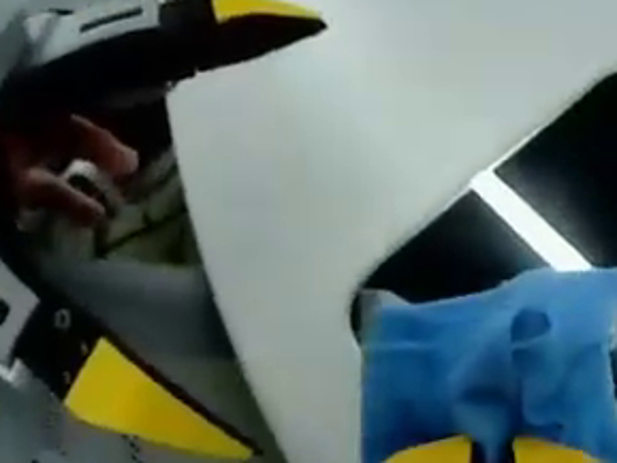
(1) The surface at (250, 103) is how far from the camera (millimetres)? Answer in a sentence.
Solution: The surface at (250, 103) lies at roughly 292 millimetres from the camera.
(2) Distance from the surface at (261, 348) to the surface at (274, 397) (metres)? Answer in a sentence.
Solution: The distance separating the surface at (274, 397) and the surface at (261, 348) is roughly 0.024 metres.
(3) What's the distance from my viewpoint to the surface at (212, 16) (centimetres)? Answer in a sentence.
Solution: The surface at (212, 16) is at a depth of 16.2 centimetres.
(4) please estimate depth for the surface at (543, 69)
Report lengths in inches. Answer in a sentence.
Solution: Along the camera's viewing axis, the surface at (543, 69) is 6.9 inches out.
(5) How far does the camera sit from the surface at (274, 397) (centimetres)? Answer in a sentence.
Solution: From where the picture was taken, the surface at (274, 397) is about 18.4 centimetres away.
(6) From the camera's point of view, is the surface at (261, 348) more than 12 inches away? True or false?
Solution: false
